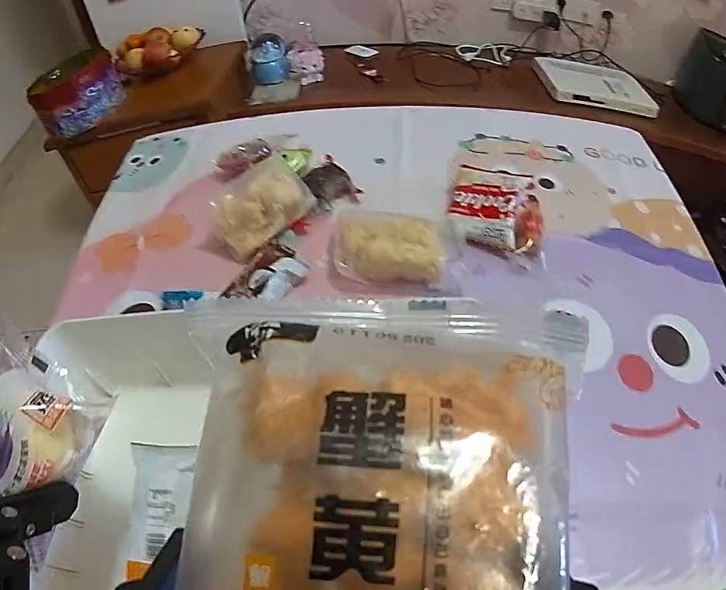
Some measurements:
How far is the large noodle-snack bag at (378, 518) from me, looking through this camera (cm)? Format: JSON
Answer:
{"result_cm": 7.9}
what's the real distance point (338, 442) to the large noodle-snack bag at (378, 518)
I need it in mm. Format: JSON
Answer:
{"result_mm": 16}
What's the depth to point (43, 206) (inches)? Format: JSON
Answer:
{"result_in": 64.2}
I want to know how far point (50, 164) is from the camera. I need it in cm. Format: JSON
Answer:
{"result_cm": 183.7}
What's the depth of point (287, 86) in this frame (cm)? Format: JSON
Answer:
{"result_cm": 119.3}
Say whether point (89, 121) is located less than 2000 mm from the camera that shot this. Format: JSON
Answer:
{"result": true}
